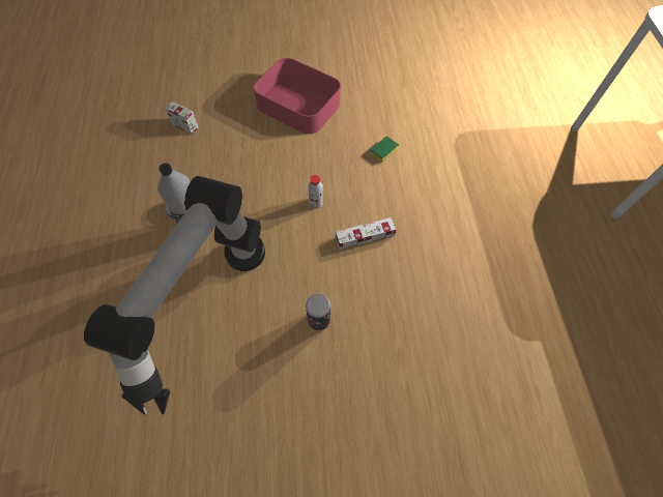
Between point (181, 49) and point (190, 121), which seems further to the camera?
point (181, 49)

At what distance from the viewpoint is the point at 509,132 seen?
1.629 m

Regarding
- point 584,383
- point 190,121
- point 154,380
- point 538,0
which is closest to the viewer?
point 154,380

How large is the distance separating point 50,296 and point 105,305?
0.512 meters

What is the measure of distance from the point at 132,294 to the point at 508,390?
977mm

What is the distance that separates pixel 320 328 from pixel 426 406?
0.350 m

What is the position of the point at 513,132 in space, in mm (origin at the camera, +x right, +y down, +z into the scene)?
(668, -428, 1629)

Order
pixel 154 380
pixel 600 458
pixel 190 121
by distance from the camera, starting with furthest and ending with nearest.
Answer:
pixel 190 121 → pixel 600 458 → pixel 154 380

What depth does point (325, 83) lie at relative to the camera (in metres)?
1.672

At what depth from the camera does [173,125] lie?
64.06 inches

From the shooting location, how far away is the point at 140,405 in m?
1.026

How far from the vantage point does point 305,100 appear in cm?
168.8

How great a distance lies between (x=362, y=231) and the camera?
137.8 cm

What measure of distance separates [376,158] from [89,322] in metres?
1.036

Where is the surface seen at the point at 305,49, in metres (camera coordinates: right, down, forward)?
(-0.109, -0.823, 1.830)

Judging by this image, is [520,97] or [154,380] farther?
[520,97]

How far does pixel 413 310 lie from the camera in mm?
1302

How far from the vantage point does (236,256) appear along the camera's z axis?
1.328 m

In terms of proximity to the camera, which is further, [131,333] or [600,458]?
[600,458]

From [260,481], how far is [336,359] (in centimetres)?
35.4

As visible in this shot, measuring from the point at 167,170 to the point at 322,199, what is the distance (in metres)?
0.500

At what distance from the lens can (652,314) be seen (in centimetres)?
130.3

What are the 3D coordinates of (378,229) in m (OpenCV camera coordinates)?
(0.147, -0.060, 1.382)
